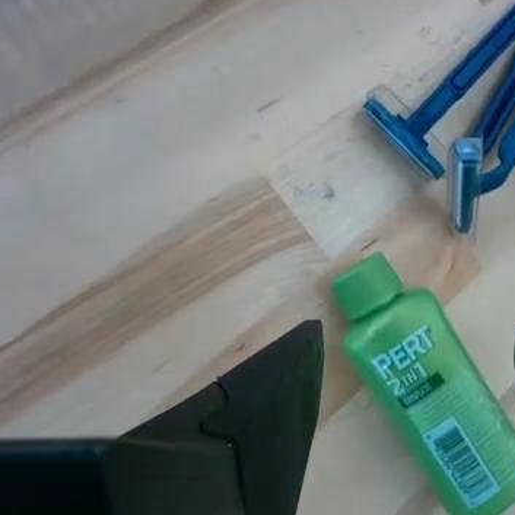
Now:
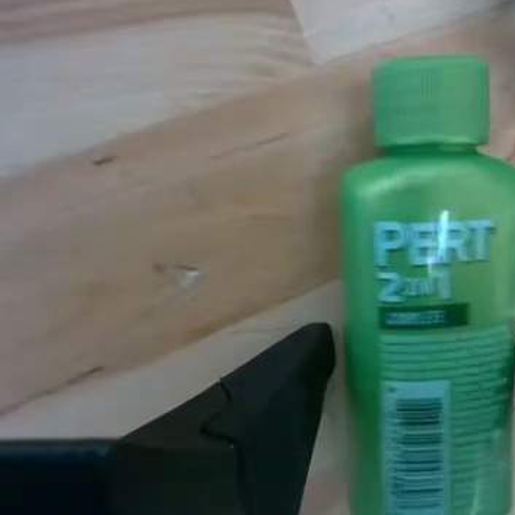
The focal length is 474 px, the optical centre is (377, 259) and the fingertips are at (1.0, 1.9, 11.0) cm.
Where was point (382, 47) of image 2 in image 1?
[362, 236]
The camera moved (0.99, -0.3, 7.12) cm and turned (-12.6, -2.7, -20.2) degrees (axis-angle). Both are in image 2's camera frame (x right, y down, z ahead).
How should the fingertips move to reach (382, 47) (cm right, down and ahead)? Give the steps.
Same point in image 1: (362, 236)
Lens distortion: small
With the camera's turn undone = (362, 236) rotated by (12.6, 2.7, 20.2) degrees = (412, 131)
Disparity in y = 131 − 47 = 84 px
Pixels from centre = 131 − 259 = -128 px
Depth = (focal length × move down − pixels from centre × move ahead) / disparity = (474 × (-0.3) − (-128) × 7.12) / 84 = (-142.2 − (-911.36)) / 84 = 769.16 / 84 = 9.2 cm
Right of the camera = (x − centre x) × depth / focal length = (382 − 377) × 9.2 / 474 = 0.1 cm
Down from the camera = (y − centre y) × depth / focal length = (47 − 259) × 9.2 / 474 = -4.1 cm
Offset = (right, down, depth) − fingertips = (0.1, -4.1, 9.2) − (1.0, 1.9, 11.0) = (-0.9, -6.0, -1.8) cm
Would closing now pinch that exact spot? no
